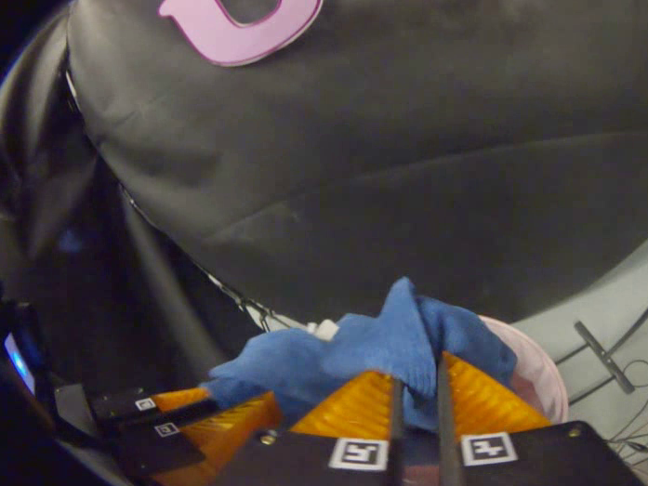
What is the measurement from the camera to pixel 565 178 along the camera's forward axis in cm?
37.7

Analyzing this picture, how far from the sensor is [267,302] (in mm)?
796

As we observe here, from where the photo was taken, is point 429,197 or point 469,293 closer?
point 429,197

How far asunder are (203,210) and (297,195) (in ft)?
0.734

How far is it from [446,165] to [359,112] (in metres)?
0.170

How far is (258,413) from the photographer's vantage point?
11.8cm

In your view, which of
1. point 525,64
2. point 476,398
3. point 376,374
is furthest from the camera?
point 525,64

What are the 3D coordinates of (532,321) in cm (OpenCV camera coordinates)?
(62.3, 28.8, 72.7)

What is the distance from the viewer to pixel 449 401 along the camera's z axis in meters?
0.087

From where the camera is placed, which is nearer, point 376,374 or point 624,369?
point 376,374

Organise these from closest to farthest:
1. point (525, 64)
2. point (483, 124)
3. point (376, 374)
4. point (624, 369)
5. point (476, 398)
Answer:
point (476, 398) → point (376, 374) → point (525, 64) → point (483, 124) → point (624, 369)

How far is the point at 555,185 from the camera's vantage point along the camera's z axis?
394 mm

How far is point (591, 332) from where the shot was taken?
1.869 feet

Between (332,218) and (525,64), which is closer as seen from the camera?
(525,64)

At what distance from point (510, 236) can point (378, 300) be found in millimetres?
358

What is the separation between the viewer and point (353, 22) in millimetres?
306

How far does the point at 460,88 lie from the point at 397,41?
121 millimetres

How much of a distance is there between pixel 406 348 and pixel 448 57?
40.7cm

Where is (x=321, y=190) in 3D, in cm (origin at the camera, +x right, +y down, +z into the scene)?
(-0.7, -10.4, 52.8)

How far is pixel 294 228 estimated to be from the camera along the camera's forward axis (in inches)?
23.42

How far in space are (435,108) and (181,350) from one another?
88.9cm

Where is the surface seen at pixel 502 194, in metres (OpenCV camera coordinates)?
(0.302, -0.097, 0.439)

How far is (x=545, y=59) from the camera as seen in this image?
0.252m
